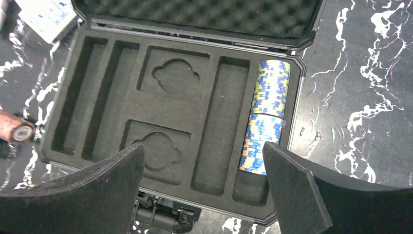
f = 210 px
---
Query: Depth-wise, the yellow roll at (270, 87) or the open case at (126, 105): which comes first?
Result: That's the yellow roll.
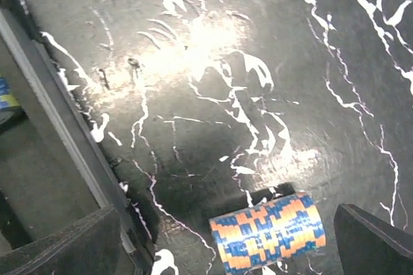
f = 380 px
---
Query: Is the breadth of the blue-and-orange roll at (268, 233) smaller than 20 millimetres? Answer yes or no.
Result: No
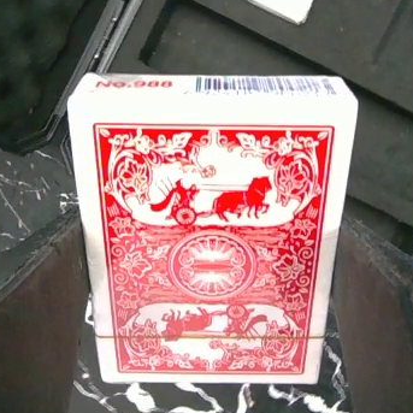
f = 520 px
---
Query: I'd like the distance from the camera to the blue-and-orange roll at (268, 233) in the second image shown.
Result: About 236 millimetres from the camera.
